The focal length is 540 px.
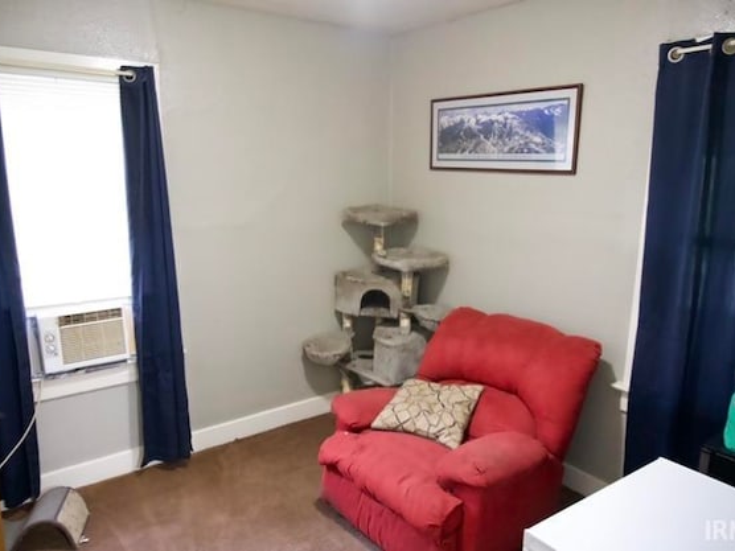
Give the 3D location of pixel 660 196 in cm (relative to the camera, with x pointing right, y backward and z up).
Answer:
(116, -218, 32)

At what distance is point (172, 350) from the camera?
9.30 ft

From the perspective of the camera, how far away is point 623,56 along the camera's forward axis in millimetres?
2359

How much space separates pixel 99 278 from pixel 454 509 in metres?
1.99

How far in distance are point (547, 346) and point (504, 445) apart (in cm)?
55

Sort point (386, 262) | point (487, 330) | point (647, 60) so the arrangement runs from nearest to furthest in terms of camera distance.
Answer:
point (647, 60) → point (487, 330) → point (386, 262)

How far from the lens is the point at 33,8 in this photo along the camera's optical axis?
2.36 meters

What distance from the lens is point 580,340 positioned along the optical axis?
7.91 ft

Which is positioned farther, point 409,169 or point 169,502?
point 409,169

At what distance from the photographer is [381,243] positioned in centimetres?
348

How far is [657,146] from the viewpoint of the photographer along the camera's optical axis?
85.4 inches

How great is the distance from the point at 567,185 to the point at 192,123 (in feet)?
6.34

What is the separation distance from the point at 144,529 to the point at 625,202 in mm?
2608

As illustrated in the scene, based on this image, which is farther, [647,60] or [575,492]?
[575,492]

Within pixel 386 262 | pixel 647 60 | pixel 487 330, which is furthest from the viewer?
pixel 386 262

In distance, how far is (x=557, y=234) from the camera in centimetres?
273

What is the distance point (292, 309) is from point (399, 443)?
129 centimetres

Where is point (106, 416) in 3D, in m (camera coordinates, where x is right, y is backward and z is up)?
(-1.36, -2.82, -0.74)

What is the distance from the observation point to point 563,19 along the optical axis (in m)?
2.57

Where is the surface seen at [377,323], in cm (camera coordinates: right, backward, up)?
(6, -350, -31)

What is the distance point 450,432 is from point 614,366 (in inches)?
33.1

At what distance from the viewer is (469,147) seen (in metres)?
3.10

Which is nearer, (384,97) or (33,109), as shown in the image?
(33,109)
